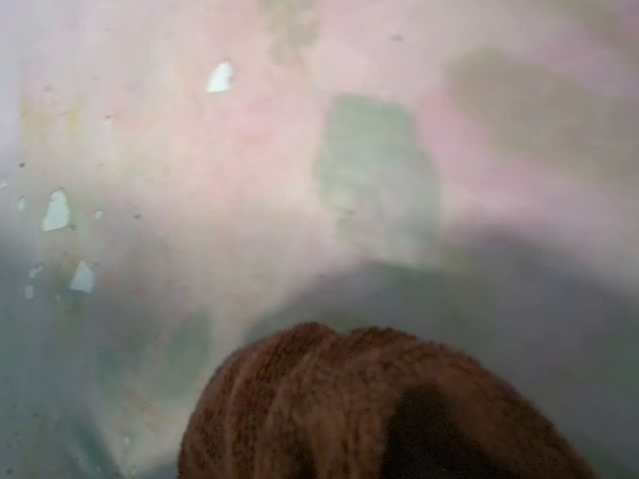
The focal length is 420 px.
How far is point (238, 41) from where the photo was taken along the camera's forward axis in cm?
14.2

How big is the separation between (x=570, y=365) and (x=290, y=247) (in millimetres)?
71

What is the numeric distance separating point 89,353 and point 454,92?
15.6cm

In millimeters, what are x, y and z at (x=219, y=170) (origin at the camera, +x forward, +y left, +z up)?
(140, 34, 21)

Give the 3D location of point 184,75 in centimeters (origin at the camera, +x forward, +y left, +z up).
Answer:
(15.2, 5.0, 5.6)

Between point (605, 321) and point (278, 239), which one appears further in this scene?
point (278, 239)

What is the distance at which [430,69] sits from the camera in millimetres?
111

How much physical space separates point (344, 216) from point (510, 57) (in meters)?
0.05

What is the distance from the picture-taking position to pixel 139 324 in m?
0.15

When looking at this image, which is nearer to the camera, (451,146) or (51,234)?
(451,146)

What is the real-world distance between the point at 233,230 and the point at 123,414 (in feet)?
0.26

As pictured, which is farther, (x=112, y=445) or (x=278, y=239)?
(x=112, y=445)

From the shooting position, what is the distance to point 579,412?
0.293 feet

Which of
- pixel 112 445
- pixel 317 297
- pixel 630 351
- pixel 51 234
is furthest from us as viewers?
pixel 51 234

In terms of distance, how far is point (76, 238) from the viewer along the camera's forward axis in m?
0.17

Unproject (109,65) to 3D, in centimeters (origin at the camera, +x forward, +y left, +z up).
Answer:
(17.4, 9.0, 6.9)

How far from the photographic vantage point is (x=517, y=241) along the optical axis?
9.8cm

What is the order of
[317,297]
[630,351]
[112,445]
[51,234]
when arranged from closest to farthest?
1. [630,351]
2. [317,297]
3. [112,445]
4. [51,234]

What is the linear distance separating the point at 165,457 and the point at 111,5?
0.17 m

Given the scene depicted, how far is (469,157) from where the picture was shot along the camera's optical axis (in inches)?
4.10

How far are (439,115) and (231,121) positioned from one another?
0.221ft

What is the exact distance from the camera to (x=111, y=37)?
0.576 feet

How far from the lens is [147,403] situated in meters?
0.14
